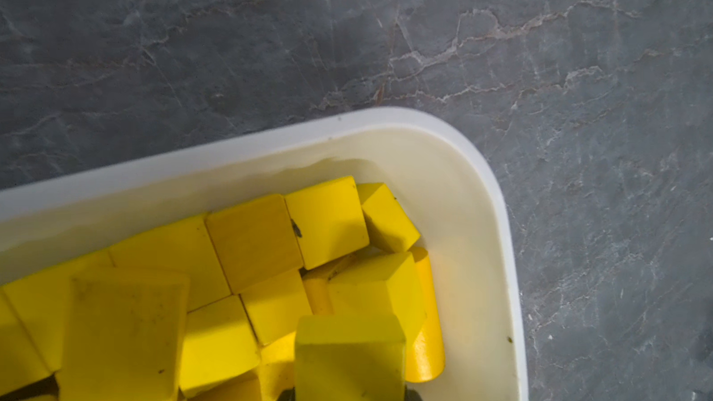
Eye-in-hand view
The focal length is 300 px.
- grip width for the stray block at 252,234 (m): 0.029
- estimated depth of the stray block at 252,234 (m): 0.114
